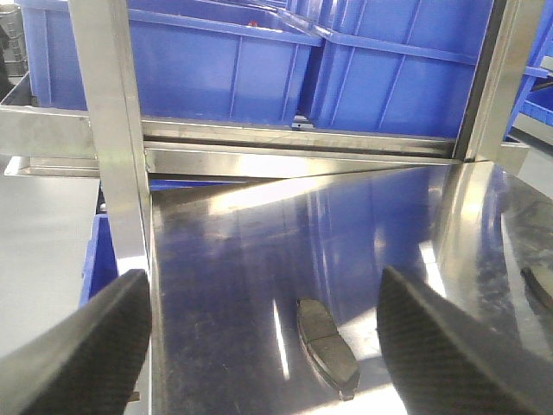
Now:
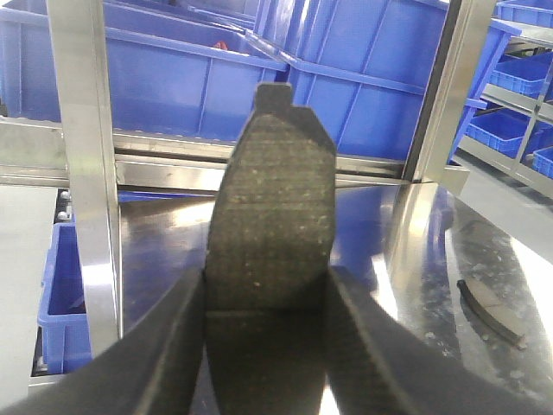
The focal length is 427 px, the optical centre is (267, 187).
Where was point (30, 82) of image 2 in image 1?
[58, 71]
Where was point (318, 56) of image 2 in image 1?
[356, 27]
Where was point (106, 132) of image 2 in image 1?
[134, 119]
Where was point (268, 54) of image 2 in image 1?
[301, 30]
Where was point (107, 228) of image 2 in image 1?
[140, 218]
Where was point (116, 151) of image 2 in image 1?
[145, 139]
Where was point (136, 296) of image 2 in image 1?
[168, 288]
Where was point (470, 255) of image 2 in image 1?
[535, 240]
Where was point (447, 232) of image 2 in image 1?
[503, 215]
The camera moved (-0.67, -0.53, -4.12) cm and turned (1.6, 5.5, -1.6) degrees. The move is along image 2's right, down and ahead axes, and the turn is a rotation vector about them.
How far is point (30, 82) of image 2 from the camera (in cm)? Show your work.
Same point in image 1: (58, 71)
Lens distortion: small
Without the rotation = (58, 71) rotated by (-1.6, -5.5, 1.6) degrees = (10, 71)
Disparity in x = 10 - 30 = -20 px
Pixels from centre = 10 - 267 = -257 px
Depth = (focal length * move right - pixels from centre * move ahead) / disparity = (427 * (-0.67) - (-257) * (-4.12)) / (-20) = (-286.09 - 1058.84) / (-20) = -1344.93 / (-20) = 67.2 cm
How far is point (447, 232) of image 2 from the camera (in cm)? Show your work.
Same point in image 1: (503, 215)
Lens distortion: small
Without the rotation = (503, 215) rotated by (-1.6, -5.5, 1.6) degrees = (452, 231)
Disparity in x = 452 - 447 = 5 px, too small to triangulate
Depth ≈ 70.3 cm
